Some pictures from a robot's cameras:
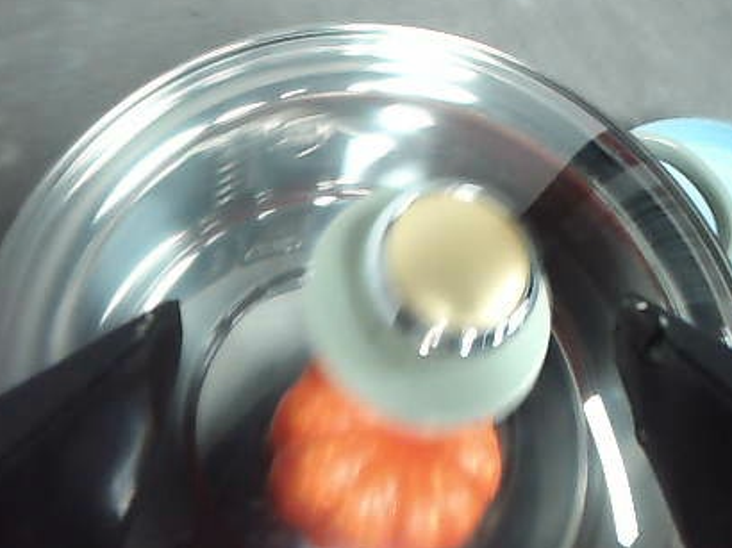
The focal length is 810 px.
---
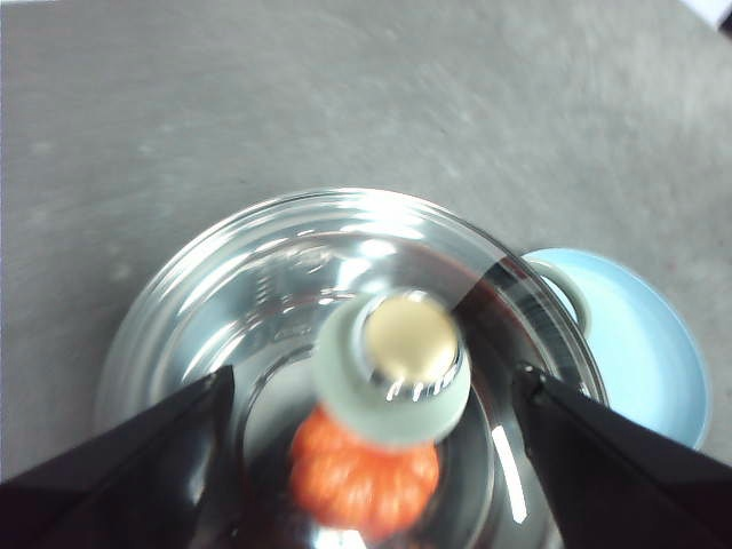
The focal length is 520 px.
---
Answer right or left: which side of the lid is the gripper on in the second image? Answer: right
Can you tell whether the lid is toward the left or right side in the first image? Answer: left
